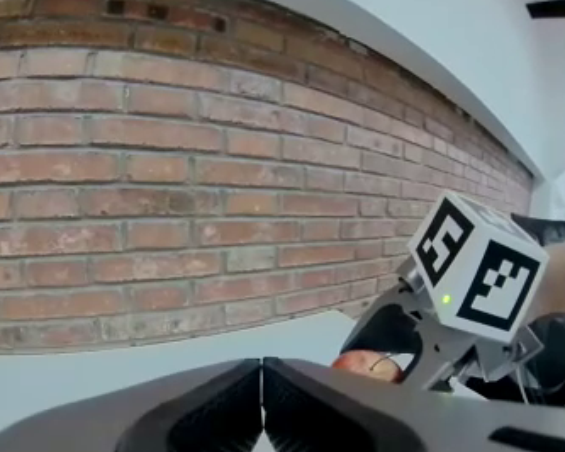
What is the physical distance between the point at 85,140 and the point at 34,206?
5.45 inches

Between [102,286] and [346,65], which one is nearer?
[102,286]

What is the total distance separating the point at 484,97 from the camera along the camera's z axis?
2.574ft

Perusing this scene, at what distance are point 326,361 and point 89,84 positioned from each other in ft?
2.160

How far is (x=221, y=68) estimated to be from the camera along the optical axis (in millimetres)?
442

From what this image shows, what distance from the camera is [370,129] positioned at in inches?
26.22

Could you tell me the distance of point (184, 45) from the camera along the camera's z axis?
398 millimetres

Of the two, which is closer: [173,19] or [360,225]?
[173,19]

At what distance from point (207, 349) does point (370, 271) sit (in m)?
0.509

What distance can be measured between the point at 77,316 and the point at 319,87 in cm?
69.4

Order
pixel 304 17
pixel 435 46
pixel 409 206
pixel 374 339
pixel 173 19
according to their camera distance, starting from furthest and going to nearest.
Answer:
pixel 409 206
pixel 435 46
pixel 304 17
pixel 173 19
pixel 374 339

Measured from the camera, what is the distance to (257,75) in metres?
0.481

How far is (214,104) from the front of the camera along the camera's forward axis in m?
0.447

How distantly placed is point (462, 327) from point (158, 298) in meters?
0.465

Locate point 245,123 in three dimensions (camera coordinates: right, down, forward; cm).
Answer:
(-7.1, -20.3, 48.4)

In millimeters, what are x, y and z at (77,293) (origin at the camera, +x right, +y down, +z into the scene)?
(-358, 114, 359)

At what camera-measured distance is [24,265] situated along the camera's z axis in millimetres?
307

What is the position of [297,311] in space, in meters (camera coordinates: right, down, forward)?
(0.040, 0.212, 0.614)

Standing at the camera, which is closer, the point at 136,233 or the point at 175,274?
the point at 136,233

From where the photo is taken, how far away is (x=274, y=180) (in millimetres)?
533

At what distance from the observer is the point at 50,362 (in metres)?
0.313

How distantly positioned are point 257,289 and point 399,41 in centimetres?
67.3

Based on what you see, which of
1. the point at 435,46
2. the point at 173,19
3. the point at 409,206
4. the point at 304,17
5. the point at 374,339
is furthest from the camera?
the point at 409,206
